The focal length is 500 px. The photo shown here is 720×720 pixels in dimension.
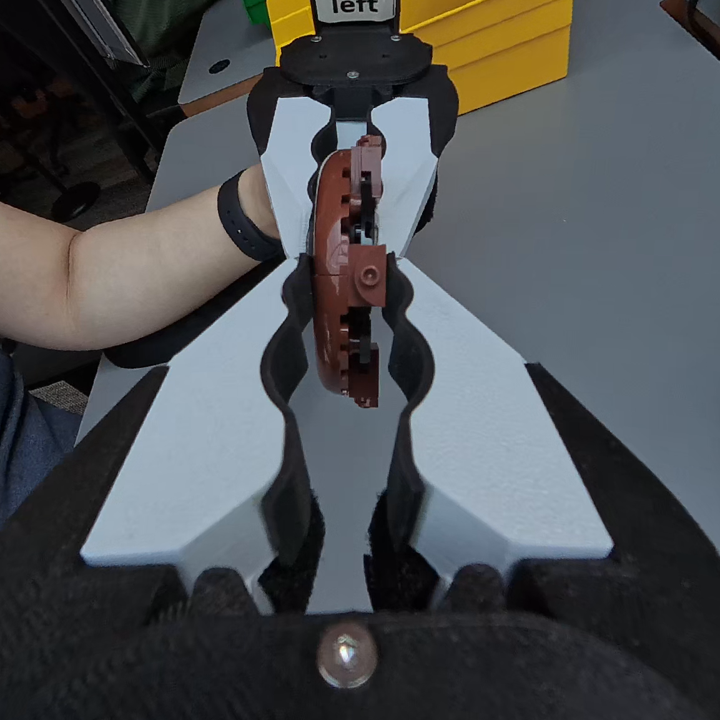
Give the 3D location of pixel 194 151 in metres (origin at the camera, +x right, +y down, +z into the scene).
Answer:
(-0.212, -0.270, 0.612)

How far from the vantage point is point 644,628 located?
0.060 meters

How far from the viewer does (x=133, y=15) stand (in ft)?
2.647

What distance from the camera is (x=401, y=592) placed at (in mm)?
281

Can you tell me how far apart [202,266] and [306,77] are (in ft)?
0.651

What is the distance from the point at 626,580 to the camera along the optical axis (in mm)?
64

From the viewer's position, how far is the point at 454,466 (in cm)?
7.7

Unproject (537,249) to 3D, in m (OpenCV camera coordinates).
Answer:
(0.129, -0.083, 0.358)

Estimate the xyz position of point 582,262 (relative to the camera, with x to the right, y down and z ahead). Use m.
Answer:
(0.153, -0.070, 0.340)

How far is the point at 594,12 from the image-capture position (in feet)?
1.553

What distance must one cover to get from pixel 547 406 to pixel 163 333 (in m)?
0.395

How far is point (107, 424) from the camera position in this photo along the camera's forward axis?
8.3 cm

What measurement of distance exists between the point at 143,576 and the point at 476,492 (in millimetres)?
44

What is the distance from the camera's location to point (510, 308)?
13.49 inches

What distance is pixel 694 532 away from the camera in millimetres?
69
